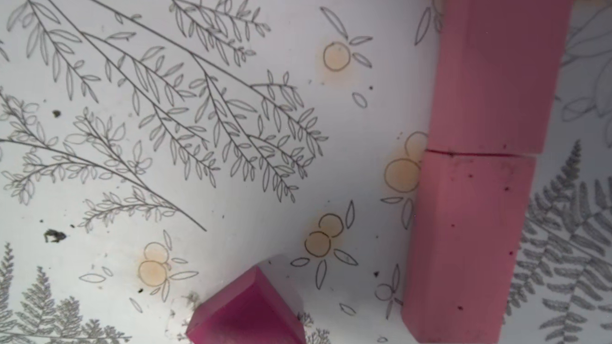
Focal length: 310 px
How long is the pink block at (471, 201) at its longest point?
Approx. 0.060 meters.
